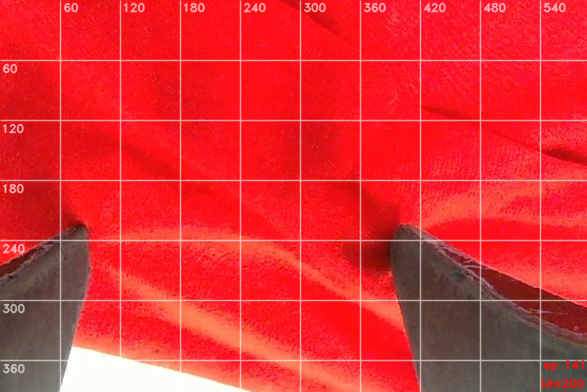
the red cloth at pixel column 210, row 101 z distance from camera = 5in
